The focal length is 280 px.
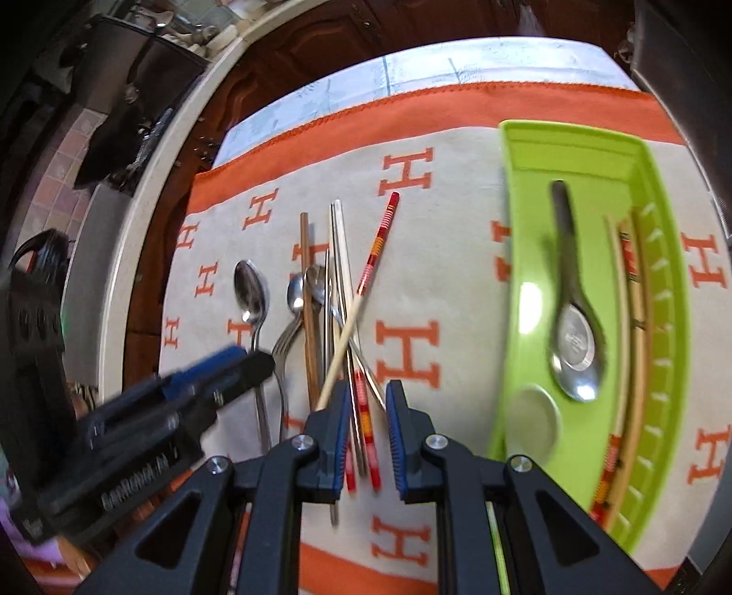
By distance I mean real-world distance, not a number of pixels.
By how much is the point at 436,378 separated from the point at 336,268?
11.3cm

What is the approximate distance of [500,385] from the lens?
153 mm

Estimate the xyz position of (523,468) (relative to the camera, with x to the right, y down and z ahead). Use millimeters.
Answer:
(44, 43, 61)

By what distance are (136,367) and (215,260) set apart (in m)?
0.26

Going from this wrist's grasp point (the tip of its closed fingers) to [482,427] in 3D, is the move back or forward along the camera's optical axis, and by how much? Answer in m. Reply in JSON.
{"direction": "forward", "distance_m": 0.023}

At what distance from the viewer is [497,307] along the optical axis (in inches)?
6.39

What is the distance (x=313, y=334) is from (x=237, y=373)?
83 millimetres

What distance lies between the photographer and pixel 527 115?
0.17 meters

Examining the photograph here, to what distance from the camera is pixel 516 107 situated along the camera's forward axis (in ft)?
0.57

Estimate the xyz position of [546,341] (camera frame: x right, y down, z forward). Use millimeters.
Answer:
(108, 16, 144)

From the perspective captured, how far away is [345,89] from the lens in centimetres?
28.0

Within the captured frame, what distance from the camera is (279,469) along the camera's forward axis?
0.07 meters

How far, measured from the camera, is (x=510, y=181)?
0.418ft

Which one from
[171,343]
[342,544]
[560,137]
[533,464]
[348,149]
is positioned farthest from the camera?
[171,343]

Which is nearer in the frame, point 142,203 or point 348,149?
point 348,149

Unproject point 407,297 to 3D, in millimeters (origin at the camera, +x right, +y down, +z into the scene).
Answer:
(28, -12, 190)

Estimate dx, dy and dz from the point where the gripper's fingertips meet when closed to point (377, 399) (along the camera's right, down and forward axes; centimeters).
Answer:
(0.6, 2.1, 5.6)

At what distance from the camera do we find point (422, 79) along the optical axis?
0.755ft

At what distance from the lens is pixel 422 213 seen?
0.644 feet

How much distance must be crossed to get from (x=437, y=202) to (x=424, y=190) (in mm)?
16

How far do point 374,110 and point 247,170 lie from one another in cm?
18.6

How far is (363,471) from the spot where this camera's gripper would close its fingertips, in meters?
0.09

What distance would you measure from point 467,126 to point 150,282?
0.51 m

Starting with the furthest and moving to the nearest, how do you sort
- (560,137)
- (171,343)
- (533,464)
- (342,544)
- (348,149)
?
(171,343) > (348,149) > (342,544) > (560,137) > (533,464)

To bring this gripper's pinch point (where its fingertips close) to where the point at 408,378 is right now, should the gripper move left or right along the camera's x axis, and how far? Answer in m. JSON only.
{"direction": "right", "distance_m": 0.026}

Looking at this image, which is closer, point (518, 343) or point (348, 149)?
point (518, 343)
